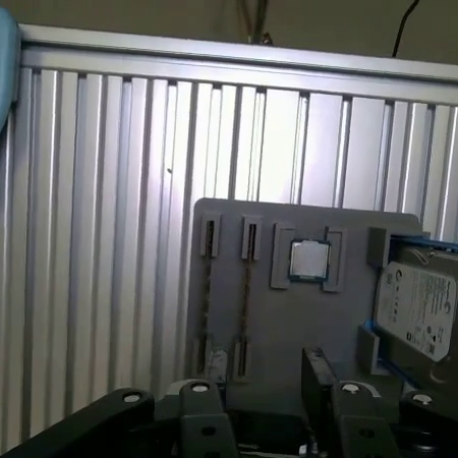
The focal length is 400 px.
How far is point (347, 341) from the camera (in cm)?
37.4
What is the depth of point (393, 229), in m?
0.331
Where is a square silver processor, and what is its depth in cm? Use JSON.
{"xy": [309, 253], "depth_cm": 35.4}
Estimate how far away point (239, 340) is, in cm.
36.9
